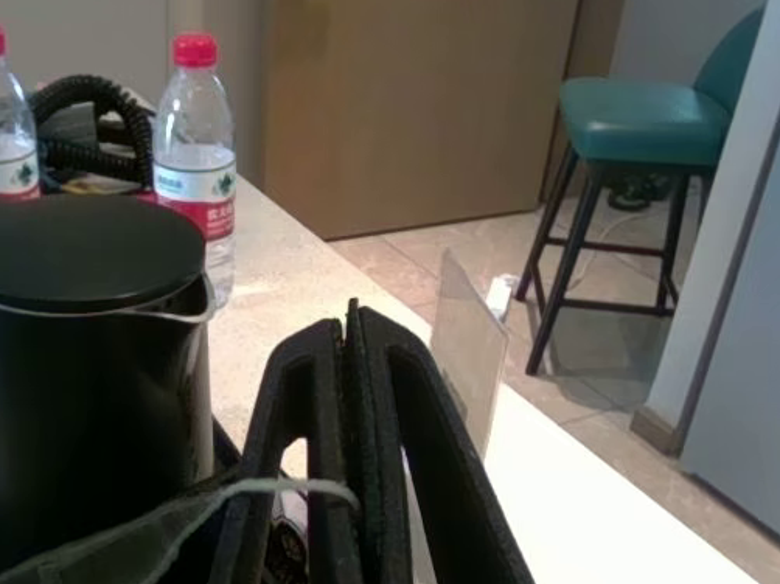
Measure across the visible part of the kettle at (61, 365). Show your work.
Physical size ≈ 17.0 cm
Edge pixels: (60, 196), (63, 543)
Size in the image = √((63 - 60)² + (543 - 196)²) = 347 px
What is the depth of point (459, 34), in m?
2.78
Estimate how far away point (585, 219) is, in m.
2.07
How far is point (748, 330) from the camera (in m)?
1.67
